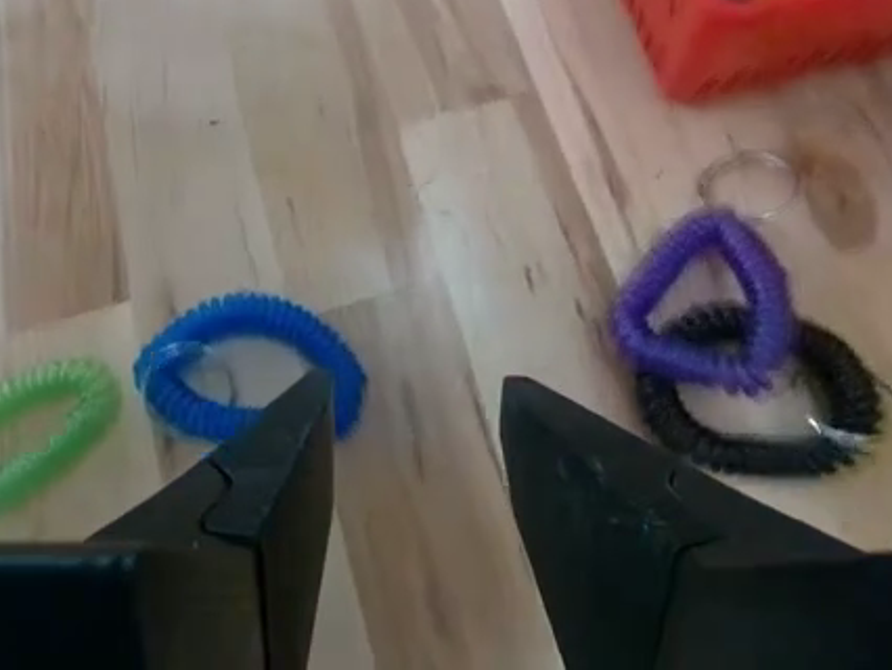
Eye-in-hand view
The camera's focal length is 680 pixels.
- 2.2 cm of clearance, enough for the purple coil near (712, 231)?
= No.
